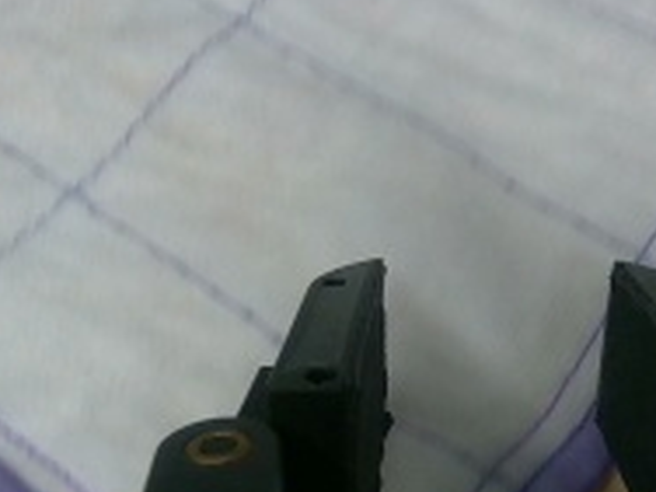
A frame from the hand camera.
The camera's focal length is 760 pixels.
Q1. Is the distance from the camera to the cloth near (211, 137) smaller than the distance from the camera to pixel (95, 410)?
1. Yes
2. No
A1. 2. No

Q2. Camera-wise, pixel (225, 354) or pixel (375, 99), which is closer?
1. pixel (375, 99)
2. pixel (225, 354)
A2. 2. pixel (225, 354)

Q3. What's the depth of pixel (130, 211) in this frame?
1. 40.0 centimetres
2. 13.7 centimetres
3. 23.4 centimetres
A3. 2. 13.7 centimetres

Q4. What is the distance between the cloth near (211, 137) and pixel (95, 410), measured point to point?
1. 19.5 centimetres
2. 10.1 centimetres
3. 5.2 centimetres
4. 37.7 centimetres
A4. 3. 5.2 centimetres

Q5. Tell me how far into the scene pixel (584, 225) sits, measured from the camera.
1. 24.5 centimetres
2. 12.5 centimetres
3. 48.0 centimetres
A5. 2. 12.5 centimetres

